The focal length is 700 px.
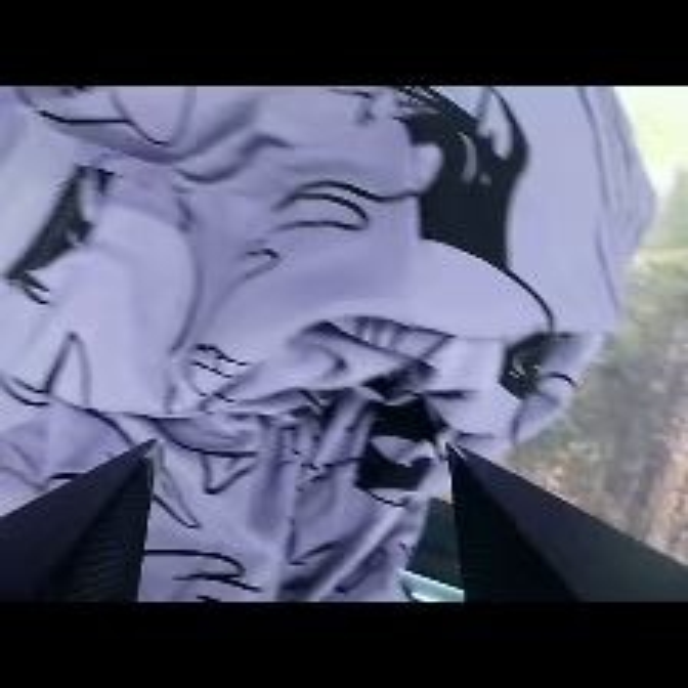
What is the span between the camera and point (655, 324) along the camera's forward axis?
31.0cm

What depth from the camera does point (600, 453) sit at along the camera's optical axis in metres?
0.32

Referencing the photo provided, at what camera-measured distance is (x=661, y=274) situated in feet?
1.00

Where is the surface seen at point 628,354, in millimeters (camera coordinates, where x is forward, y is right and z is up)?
(314, 147, 12)

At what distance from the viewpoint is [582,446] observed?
324 millimetres

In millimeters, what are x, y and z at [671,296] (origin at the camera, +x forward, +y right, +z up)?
(307, 161, 37)

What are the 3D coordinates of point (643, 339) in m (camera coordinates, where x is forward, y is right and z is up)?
(0.312, 0.152, 0.019)

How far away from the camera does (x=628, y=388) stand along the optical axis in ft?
1.04

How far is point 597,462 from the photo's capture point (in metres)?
0.33

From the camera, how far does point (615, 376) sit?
317mm

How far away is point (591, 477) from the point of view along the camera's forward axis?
1.069 feet

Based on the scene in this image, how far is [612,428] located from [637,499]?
35mm

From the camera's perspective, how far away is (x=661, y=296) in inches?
12.09
